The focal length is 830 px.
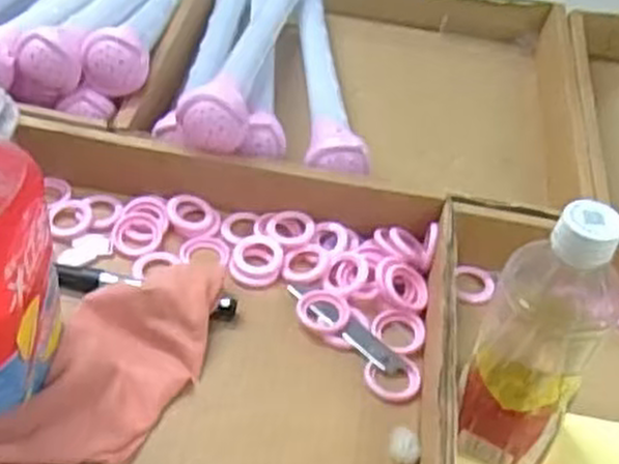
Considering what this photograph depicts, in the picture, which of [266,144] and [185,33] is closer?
[266,144]

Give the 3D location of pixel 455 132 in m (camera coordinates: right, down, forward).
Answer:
(0.136, -0.093, 0.780)

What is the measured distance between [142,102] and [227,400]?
0.267m

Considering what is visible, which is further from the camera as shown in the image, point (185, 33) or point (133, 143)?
point (185, 33)

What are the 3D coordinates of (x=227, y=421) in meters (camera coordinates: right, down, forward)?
(-0.052, 0.120, 0.522)

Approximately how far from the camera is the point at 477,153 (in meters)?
0.759

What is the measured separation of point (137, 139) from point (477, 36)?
17.35 inches

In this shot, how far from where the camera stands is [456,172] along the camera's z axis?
2.411 feet

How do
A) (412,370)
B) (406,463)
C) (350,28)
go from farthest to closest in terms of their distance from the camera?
(350,28), (412,370), (406,463)

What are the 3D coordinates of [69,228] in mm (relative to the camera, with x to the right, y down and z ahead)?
(-181, -3, 620)

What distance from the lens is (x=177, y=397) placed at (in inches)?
20.73

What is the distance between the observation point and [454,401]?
49.1 cm

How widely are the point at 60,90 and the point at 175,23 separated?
0.491 ft

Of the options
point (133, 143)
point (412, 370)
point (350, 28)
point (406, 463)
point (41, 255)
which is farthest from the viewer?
point (350, 28)

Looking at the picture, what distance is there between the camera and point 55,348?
0.510 meters

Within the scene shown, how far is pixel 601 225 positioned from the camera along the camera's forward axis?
418mm

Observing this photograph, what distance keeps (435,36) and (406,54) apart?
0.173ft

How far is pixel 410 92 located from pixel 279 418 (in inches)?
15.86

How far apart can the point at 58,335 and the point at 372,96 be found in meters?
0.412

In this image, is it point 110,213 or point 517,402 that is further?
point 110,213

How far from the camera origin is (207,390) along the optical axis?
0.536 metres

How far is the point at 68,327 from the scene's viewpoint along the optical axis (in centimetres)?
52.3

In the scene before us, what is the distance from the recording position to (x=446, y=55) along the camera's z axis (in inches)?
34.57
